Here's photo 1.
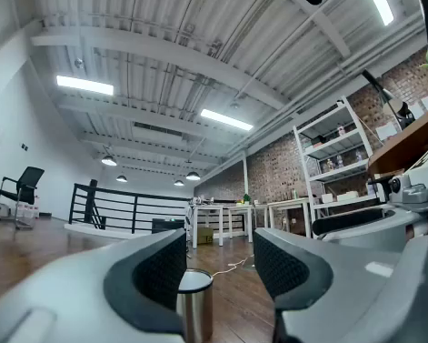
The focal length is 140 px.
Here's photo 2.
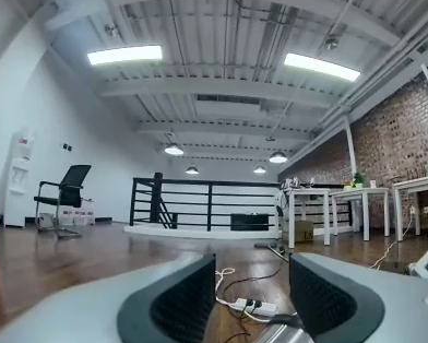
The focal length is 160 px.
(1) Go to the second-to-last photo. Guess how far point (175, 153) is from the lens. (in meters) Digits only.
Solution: 5.31
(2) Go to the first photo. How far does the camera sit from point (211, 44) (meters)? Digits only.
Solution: 1.69
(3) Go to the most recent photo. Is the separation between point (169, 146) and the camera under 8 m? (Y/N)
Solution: Y.
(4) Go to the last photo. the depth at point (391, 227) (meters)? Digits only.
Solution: 1.65
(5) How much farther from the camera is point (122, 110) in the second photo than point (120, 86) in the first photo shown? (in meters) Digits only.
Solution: 1.87
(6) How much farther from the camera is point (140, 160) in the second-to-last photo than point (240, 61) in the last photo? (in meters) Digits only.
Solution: 3.59
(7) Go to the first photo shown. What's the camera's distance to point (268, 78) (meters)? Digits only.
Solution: 2.25
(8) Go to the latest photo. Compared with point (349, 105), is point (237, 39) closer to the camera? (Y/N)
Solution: Y.
